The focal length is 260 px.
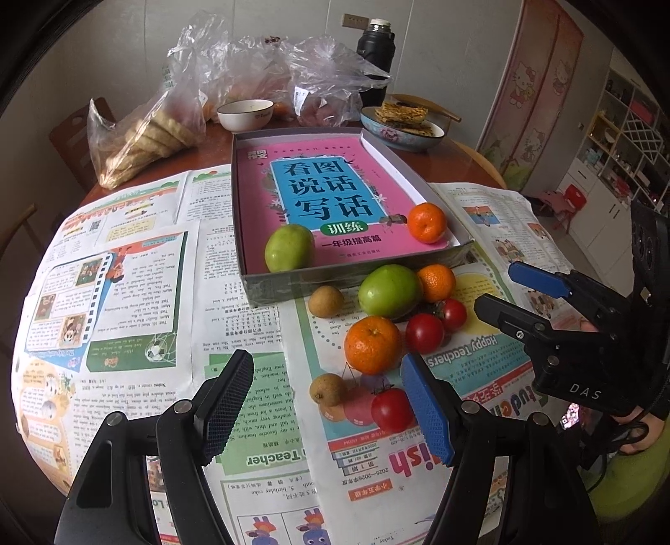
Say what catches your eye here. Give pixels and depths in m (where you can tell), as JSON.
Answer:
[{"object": "shallow box", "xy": [251, 268]}, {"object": "green fruit", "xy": [289, 248], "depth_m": 0.186}, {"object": "orange", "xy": [426, 222], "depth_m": 0.236}]

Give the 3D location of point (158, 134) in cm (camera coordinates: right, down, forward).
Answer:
(-28.9, -25.7, 30.8)

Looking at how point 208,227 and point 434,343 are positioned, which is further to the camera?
point 208,227

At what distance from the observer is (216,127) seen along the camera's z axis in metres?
0.455

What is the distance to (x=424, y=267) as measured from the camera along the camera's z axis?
215mm

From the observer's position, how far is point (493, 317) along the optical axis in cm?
14.0

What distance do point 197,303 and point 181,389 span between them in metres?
0.077

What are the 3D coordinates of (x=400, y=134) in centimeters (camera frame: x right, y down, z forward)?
(12.9, -27.6, 39.7)

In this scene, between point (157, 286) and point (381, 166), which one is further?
point (381, 166)

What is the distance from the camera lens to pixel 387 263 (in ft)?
0.678

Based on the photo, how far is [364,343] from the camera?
0.539 feet

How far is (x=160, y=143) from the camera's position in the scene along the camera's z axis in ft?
1.063

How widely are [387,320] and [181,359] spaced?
15.8cm

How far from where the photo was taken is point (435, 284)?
20.4 centimetres

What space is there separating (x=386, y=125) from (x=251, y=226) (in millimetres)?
329

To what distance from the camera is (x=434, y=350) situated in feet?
0.607

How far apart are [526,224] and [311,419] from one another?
0.470 m

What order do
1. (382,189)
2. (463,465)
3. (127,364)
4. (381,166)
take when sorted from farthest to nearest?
(381,166) > (382,189) > (127,364) > (463,465)
